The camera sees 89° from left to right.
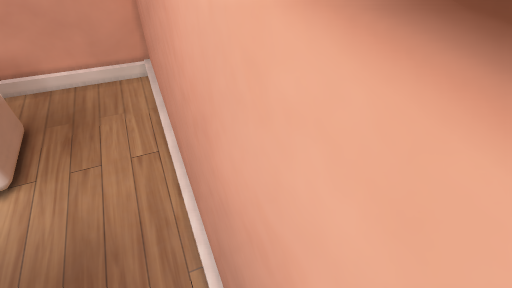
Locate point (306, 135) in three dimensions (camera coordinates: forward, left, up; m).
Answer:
(0.125, -0.024, 0.004)

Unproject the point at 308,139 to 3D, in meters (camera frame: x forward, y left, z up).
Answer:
(0.125, -0.025, 0.002)

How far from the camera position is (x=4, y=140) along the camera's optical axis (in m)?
1.13

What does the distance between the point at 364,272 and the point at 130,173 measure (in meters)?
1.27

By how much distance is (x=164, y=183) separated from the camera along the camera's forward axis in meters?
1.19

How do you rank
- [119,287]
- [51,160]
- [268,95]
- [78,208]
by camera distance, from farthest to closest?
[51,160]
[78,208]
[119,287]
[268,95]

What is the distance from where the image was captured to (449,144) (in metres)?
0.06

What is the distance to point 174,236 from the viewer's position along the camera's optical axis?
1.01 m

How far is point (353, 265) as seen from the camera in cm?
11.6

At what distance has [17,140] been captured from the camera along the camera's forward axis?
4.036ft

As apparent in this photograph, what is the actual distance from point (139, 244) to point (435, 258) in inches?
42.82

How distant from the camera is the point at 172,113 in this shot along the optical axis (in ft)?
3.31

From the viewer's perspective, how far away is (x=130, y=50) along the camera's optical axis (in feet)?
5.60

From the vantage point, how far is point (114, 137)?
1371mm

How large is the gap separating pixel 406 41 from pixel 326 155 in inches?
2.23

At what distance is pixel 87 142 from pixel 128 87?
1.669ft

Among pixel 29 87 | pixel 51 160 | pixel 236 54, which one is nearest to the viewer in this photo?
pixel 236 54

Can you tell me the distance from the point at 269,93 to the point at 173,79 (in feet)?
1.82

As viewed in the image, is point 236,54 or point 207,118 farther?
point 207,118

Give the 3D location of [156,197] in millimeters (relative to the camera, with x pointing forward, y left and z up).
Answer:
(1132, 429, -231)

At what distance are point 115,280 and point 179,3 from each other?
0.93 metres

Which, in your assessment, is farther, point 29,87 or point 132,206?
point 29,87

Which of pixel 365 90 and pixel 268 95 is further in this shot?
pixel 268 95
